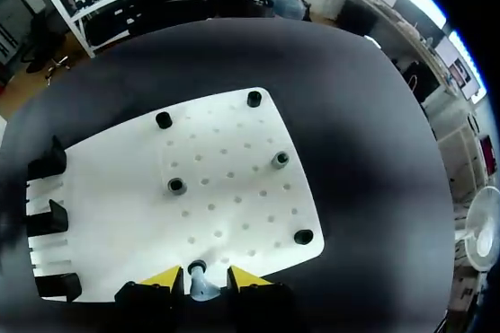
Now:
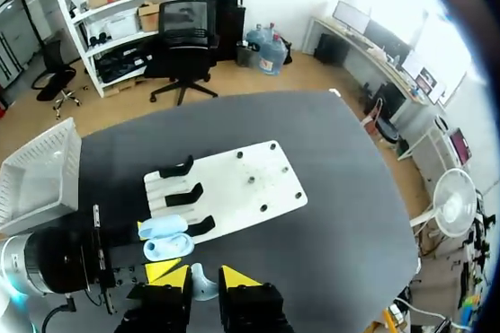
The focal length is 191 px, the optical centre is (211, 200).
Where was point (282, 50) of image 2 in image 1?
[300, 7]
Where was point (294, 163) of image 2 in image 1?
[306, 143]
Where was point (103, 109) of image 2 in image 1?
hidden
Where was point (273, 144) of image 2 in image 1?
[256, 93]
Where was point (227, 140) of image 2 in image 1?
[154, 90]
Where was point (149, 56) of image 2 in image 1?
[139, 14]
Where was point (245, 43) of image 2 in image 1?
out of view
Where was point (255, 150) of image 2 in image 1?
[209, 106]
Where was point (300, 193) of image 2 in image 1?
[310, 230]
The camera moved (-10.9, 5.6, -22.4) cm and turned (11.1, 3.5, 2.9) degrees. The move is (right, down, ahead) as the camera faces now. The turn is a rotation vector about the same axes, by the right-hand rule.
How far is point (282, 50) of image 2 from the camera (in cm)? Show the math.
Match in image 1: (300, 7)
Lens distortion: too large to triangulate
Estimated depth ≈ 134.9 cm
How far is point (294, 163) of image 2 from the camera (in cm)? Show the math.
Match in image 1: (306, 143)
Lens distortion: too large to triangulate
Estimated depth ≈ 38.6 cm
